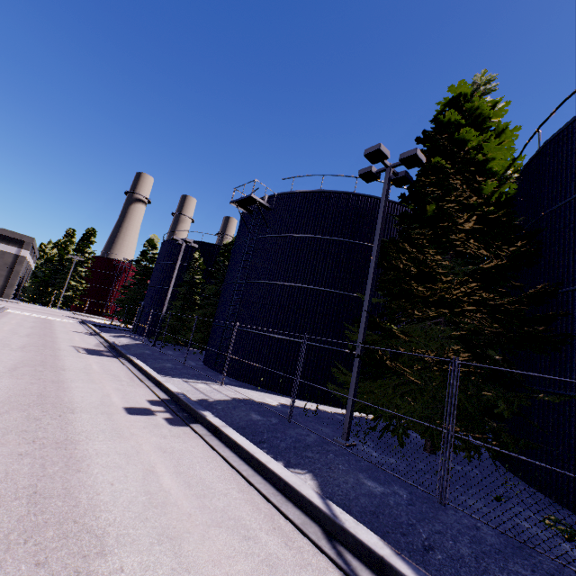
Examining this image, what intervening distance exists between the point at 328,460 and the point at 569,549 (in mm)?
4775

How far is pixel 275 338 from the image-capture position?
1639cm

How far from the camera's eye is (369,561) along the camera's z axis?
3.97 metres

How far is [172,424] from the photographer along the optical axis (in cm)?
784

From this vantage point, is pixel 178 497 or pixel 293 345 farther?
pixel 293 345

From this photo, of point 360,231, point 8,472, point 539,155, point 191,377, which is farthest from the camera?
point 360,231

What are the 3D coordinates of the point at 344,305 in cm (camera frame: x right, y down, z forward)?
(313, 98, 1602)

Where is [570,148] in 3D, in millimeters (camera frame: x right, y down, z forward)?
(9705, -4814, 9906)

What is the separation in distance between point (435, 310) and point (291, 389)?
29.1 ft

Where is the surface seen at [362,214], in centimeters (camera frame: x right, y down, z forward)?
(440, -435, 1706)

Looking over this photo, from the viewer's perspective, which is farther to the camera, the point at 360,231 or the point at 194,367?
the point at 194,367

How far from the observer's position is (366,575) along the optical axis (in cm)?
375

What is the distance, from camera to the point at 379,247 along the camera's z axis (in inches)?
407

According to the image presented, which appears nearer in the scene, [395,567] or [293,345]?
[395,567]

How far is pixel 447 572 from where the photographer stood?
4.25 meters

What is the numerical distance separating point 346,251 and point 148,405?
12319 mm

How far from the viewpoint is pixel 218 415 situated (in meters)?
10.0

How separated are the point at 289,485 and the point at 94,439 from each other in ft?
13.6

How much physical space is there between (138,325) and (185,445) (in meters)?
32.2

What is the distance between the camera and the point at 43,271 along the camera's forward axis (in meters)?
53.6

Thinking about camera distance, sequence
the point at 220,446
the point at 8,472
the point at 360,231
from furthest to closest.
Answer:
1. the point at 360,231
2. the point at 220,446
3. the point at 8,472

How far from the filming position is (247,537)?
4.07 meters

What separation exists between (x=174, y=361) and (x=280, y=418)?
11.2 m
